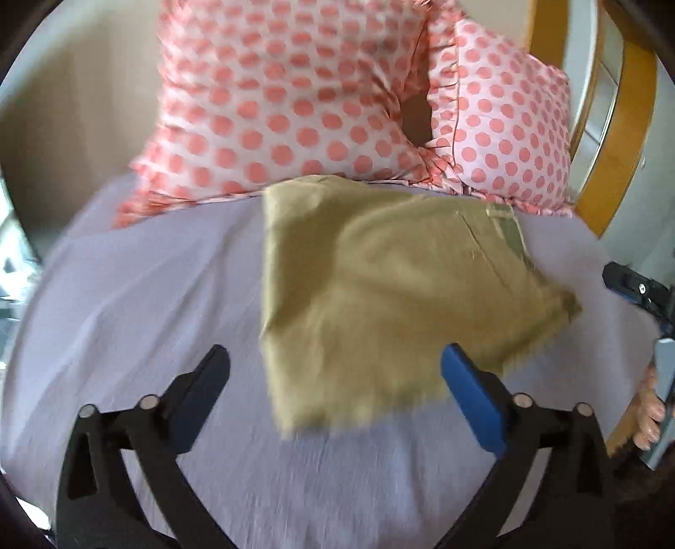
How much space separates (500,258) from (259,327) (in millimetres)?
257

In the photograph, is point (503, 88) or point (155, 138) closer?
point (155, 138)

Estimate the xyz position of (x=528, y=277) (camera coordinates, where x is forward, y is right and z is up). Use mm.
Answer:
(239, 220, -3)

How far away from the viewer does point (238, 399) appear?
0.145 metres

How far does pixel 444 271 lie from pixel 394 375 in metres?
0.107

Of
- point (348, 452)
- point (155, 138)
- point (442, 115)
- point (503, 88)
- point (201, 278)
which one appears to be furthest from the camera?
point (442, 115)

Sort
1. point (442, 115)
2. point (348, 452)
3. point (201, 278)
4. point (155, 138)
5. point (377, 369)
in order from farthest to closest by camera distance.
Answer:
point (442, 115)
point (155, 138)
point (201, 278)
point (377, 369)
point (348, 452)

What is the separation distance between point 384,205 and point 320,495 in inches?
10.64

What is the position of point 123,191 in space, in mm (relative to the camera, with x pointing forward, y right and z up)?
(322, -371, 146)

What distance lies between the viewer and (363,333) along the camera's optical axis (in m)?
0.189

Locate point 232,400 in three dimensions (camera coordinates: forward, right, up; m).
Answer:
(0.144, -0.067, -0.080)

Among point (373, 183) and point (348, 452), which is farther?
point (373, 183)

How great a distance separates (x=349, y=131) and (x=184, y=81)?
9.75 inches

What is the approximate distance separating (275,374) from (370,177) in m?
0.283

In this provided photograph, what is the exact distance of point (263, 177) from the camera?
0.290 metres

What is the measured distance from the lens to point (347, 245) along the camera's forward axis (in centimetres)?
23.3

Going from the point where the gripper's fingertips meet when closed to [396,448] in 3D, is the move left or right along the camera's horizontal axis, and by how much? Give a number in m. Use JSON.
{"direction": "right", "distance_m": 0.037}

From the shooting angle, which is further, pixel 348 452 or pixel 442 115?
pixel 442 115

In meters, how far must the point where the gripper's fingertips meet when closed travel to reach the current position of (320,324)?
0.060

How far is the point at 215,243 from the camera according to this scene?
246 millimetres

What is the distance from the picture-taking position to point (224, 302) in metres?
0.198

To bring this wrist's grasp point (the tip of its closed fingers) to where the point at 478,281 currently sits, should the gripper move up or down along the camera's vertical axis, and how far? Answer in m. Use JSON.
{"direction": "up", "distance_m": 0.029}

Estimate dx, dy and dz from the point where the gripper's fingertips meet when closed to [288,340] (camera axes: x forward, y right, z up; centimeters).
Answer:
(4.6, -3.4, -1.1)

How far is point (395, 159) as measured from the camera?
0.344 metres

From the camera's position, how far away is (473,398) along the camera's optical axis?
0.251ft

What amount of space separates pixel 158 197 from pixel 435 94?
0.492 meters

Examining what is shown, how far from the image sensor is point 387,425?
5.68 inches
